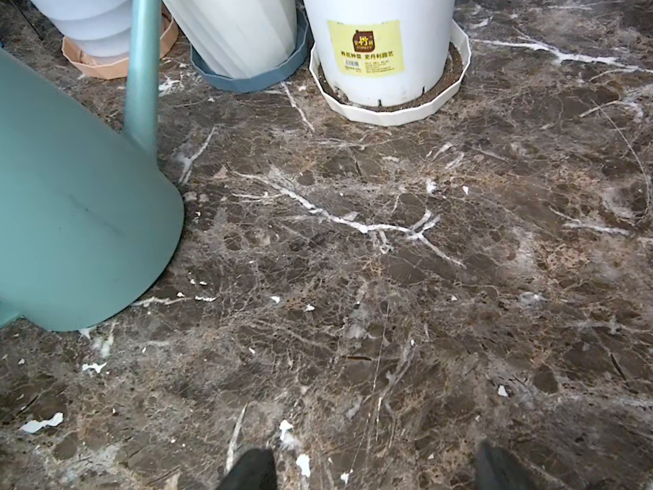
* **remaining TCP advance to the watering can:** 162 mm
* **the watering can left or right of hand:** Left
